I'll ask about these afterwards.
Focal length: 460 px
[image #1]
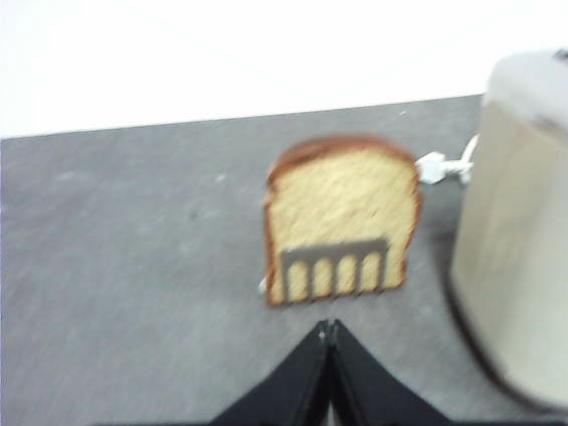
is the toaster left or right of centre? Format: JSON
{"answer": "right"}
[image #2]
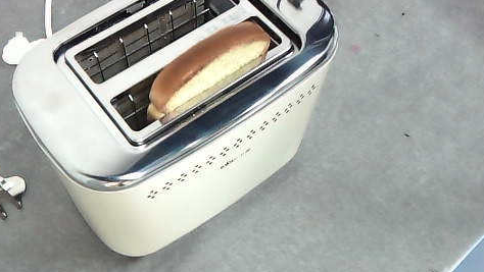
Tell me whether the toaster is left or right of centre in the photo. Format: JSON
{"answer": "left"}
